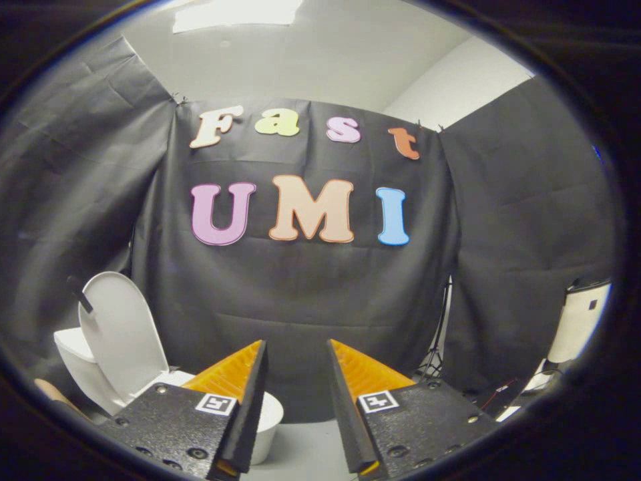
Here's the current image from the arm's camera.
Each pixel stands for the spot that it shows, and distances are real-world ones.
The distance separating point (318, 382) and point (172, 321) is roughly 66.5cm.
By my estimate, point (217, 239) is 74.3cm from the camera.
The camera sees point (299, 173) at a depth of 84.2cm.
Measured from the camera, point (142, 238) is 63.5cm away.
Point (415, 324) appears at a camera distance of 83.7cm.
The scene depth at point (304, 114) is 90.4cm.
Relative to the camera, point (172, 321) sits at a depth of 64.6cm.
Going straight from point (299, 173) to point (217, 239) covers 44.5cm.
